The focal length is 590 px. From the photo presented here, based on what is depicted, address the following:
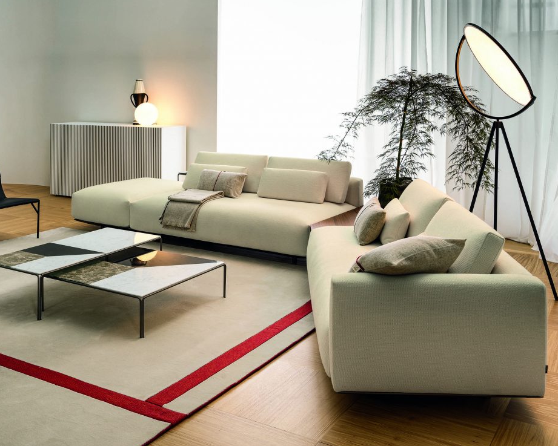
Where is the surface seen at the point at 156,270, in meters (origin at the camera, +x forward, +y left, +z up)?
(3.52, 0.73, -0.28)

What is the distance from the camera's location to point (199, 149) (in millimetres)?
7211

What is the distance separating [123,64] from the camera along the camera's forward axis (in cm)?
745

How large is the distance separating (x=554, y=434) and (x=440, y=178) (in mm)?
3779

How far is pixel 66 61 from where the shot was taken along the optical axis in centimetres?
783

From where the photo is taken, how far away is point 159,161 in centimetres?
684

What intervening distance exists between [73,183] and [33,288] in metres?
3.83

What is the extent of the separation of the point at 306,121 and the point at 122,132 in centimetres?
219

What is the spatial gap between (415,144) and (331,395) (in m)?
3.17

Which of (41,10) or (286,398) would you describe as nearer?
(286,398)

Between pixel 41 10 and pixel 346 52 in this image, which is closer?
pixel 346 52

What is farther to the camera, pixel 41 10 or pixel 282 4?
pixel 41 10

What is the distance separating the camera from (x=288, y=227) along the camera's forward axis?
4470 mm

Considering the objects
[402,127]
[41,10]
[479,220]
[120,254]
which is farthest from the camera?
[41,10]

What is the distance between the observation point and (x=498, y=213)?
18.5 ft

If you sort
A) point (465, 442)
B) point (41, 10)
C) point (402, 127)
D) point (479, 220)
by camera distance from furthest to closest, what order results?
point (41, 10) → point (402, 127) → point (479, 220) → point (465, 442)

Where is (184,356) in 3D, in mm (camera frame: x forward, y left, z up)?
(2894, 459, -647)

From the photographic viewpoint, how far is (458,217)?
111 inches

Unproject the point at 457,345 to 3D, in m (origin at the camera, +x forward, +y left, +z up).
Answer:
(2.29, -0.68, -0.47)

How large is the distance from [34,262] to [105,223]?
72.3 inches

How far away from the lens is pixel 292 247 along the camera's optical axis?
4.47m

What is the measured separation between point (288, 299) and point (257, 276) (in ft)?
1.67

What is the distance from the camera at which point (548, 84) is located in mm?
5251
